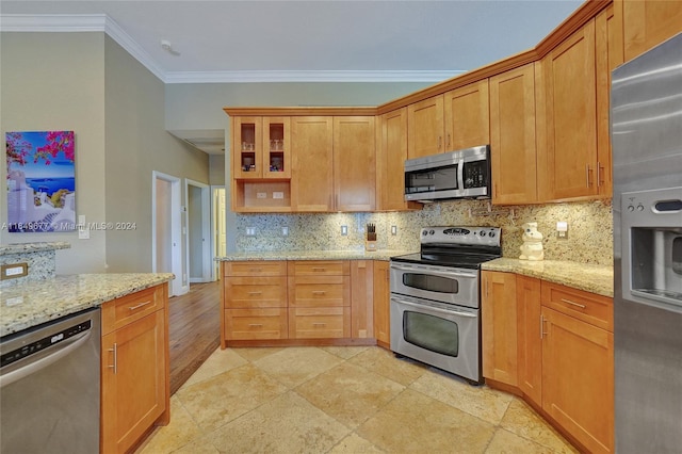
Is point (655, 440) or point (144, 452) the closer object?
point (655, 440)

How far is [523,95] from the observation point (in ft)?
6.86

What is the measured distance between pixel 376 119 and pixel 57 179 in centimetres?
330

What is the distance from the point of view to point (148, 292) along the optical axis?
1532 mm

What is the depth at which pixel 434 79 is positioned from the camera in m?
3.49

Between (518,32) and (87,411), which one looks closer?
(87,411)

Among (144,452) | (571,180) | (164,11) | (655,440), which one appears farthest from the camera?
(164,11)

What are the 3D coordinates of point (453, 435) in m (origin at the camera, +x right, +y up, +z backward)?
(0.66, -1.23, -1.60)

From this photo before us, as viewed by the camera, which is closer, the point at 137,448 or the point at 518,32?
the point at 137,448

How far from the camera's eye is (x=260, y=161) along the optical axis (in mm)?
3033

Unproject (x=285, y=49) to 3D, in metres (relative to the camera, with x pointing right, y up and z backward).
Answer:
(-0.61, 1.94, -2.98)

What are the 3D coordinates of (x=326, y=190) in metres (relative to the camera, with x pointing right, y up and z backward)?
(-0.16, 0.41, -3.03)

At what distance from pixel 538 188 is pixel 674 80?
1112 mm

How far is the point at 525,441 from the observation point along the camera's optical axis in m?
1.55

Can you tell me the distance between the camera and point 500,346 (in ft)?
6.54

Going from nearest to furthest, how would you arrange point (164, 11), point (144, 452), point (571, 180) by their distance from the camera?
point (144, 452) → point (571, 180) → point (164, 11)

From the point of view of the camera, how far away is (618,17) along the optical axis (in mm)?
1329

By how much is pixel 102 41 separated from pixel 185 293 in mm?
3784

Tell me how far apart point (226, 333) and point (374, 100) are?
127 inches

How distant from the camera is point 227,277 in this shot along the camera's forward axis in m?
2.73

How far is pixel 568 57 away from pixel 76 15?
424 centimetres

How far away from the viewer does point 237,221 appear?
3336 millimetres

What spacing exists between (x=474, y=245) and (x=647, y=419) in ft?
5.20
